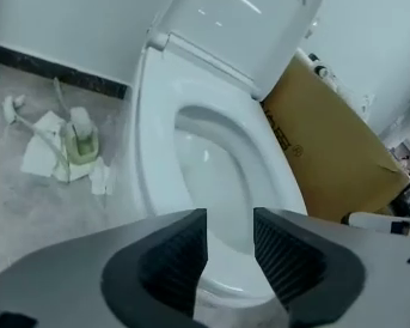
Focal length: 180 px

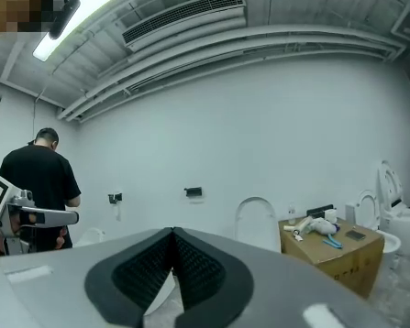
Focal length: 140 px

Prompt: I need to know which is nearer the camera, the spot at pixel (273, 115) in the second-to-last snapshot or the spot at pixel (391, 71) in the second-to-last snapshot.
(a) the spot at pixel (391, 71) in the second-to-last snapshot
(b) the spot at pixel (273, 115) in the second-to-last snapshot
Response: (b) the spot at pixel (273, 115) in the second-to-last snapshot

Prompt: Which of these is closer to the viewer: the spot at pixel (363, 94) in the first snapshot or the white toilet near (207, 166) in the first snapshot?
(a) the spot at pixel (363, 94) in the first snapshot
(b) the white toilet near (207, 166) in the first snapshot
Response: (b) the white toilet near (207, 166) in the first snapshot

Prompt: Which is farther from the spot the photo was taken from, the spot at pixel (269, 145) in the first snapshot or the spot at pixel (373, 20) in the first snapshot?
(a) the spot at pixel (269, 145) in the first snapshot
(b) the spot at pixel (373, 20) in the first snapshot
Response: (b) the spot at pixel (373, 20) in the first snapshot

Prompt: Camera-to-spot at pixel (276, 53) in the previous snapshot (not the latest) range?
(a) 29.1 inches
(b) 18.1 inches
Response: (b) 18.1 inches

